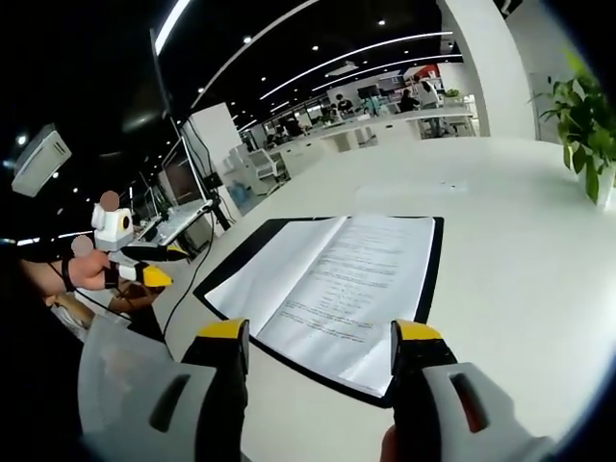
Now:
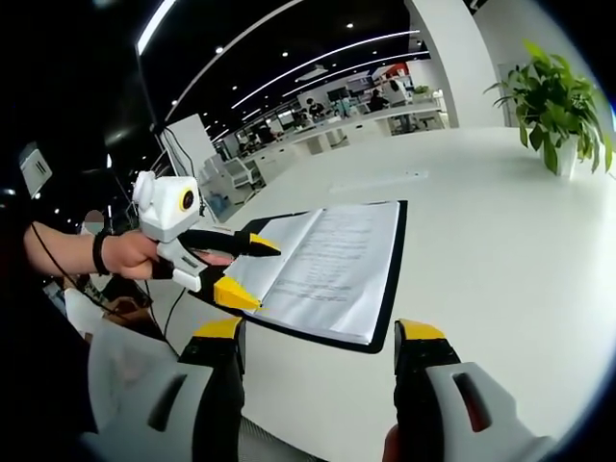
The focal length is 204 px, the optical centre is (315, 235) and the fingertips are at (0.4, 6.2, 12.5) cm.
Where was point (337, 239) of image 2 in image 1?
[361, 258]
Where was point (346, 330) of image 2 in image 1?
[358, 380]
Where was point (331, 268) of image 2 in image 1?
[350, 295]
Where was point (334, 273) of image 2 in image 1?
[353, 303]
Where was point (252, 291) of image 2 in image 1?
[258, 308]
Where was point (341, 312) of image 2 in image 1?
[355, 356]
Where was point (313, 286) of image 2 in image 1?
[327, 315]
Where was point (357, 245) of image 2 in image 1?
[384, 270]
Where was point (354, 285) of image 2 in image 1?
[375, 323]
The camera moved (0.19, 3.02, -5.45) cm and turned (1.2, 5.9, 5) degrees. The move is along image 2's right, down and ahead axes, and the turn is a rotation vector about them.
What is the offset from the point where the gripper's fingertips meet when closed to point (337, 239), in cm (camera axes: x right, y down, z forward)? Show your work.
Same point in image 1: (361, 258)
Lens distortion: small
Without the rotation = (361, 258) rotated by (-1.2, -5.9, -5) degrees = (341, 259)
Shift in y = 259 − 239 = 20 px
Pixels from centre = 259 − 235 = 24 px
Depth = (focal length × move down − pixels from centre × move ahead) ÷ shift = (204 × 3.02 − 24 × (-5.45)) ÷ 20 = (616.08 − (-130.8)) ÷ 20 = 746.88 ÷ 20 = 37.3 cm
Right of the camera = (x − centre x) × depth ÷ focal length = (337 − 315) × 37.3 ÷ 204 = 4.0 cm
Down from the camera = (y − centre y) × depth ÷ focal length = (239 − 235) × 37.3 ÷ 204 = 0.7 cm
From the fingertips = (right, down, depth) − fingertips = (4.0, 0.7, 37.3) − (0.4, 6.2, 12.5) = (3.6, -5.5, 24.8) cm
Between the fingers? no
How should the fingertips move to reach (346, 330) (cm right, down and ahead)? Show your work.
Same point in image 1: (358, 380)
Lens distortion: too large to triangulate
Depth by eye ≈ 21.0 cm
Right of the camera ≈ 3.5 cm
Down from the camera ≈ 10.7 cm
From the fingertips = (right, down, depth) − fingertips = (3.5, 10.7, 21.0) − (0.4, 6.2, 12.5) = (3.1, 4.5, 8.5) cm
Between the fingers? no
